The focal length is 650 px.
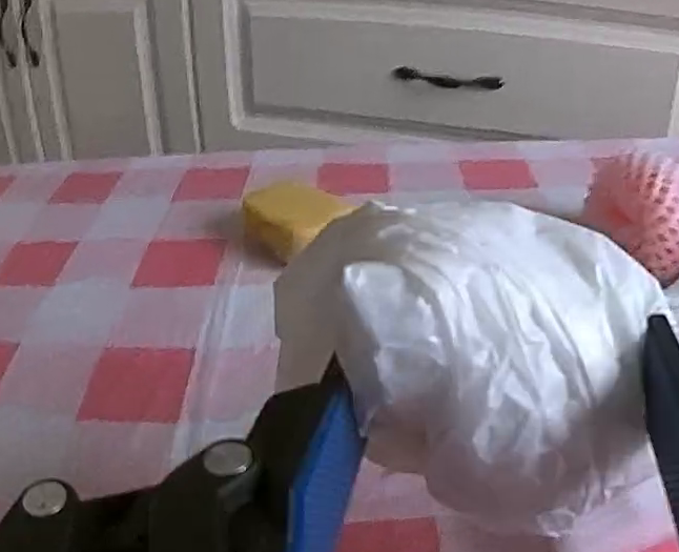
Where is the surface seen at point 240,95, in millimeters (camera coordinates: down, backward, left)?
(-244, -874, 145)

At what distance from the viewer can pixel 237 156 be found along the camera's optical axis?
55.9 centimetres

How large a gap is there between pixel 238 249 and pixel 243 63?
19.39 inches

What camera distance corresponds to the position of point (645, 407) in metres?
0.11

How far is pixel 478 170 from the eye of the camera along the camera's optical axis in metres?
0.51

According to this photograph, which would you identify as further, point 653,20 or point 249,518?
point 653,20

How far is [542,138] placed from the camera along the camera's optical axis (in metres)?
0.74

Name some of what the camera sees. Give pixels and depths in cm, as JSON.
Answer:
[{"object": "yellow sponge", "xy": [287, 217], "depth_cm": 40.1}, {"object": "crumpled white plastic bag", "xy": [481, 356], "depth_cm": 9.7}, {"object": "checked desk", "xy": [19, 377], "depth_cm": 33.4}]

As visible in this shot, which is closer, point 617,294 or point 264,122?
point 617,294

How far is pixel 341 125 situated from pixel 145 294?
50.4 centimetres

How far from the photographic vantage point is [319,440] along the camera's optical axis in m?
0.09

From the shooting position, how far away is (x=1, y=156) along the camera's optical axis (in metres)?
1.17

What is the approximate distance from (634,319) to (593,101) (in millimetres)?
656

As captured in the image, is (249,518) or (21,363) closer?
(249,518)

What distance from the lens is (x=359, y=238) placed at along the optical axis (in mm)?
111

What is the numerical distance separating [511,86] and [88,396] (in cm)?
59.1

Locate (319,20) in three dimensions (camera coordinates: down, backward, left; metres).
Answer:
(-0.313, -0.766, 0.035)

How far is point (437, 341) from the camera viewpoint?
0.10 m
